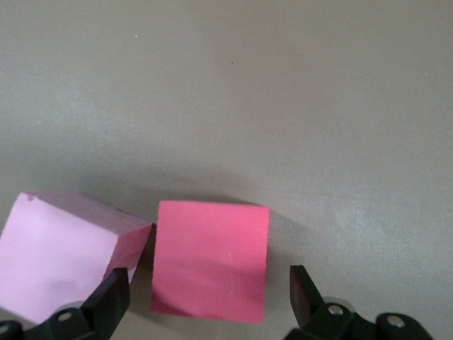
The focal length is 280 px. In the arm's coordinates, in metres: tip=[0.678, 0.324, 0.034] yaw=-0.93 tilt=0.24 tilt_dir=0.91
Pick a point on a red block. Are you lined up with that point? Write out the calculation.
Red block: at (210, 258)
Where the gripper would land: (210, 270)
Offset right in the picture ≈ 0.003 m
Offset up in the picture ≈ 0.013 m
Picture right, in the arm's axes = (cos(yaw), sin(yaw)) = (cos(-0.93), sin(-0.93)) = (0.598, -0.802)
Picture up, in the arm's axes = (-sin(yaw), cos(yaw)) = (0.802, 0.598)
Move = offset right × picture right + offset up × picture up = 0.003 × (0.598, -0.802) + 0.013 × (0.802, 0.598) = (0.012, 0.005) m
Target = tip + move = (0.678, 0.324) + (0.012, 0.005) = (0.690, 0.329) m
Length of the move = √(0.012² + 0.005²) = 0.013 m
Lined up (within 0.02 m)? 0.013 < 0.02, so yes
